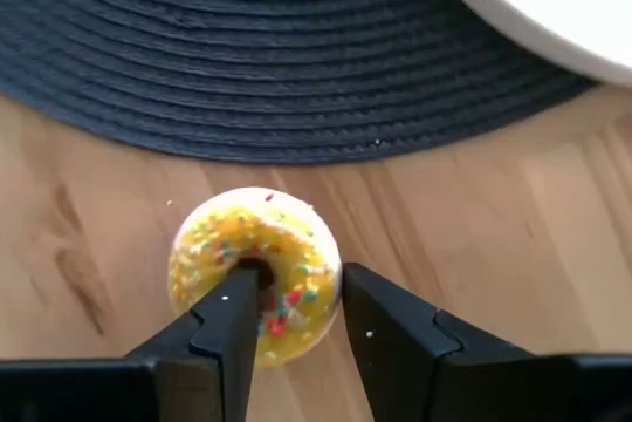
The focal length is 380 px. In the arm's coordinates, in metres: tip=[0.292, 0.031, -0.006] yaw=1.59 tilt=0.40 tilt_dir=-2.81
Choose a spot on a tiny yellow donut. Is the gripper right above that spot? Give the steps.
Tiny yellow donut: pixel (227, 245)
Spot straight below the gripper: (305, 277)
Gap right in the image ~ -0.020 m
Gap up in the image ~ 0.010 m
Image right, in the arm's axes = (cos(yaw), sin(yaw)) = (cos(1.59), sin(1.59)) = (-0.019, 1.000)
Image up, in the arm's axes = (-sin(yaw), cos(yaw)) = (-1.000, -0.019)
Move = gap right * image right + gap up * image up = -0.020 * (-0.019, 1.000) + 0.010 * (-1.000, -0.019) = (-0.010, -0.020) m
Target = tip + move = (0.292, 0.031) + (-0.010, -0.020) = (0.282, 0.011) m
Length of the move = sqrt((-0.010)**2 + (-0.020)**2) = 0.022 m
Lined up (within 0.02 m)? 0.022 >= 0.02, so no
